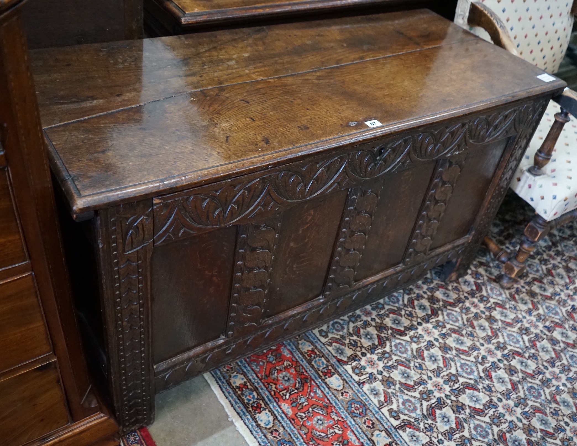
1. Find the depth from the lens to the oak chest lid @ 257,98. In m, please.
1.95 metres
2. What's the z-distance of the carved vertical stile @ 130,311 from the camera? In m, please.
1.86 metres
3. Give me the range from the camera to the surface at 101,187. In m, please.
1.64 metres
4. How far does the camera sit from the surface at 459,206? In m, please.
2.48 metres
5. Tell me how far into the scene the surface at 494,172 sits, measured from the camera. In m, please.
2.46 metres
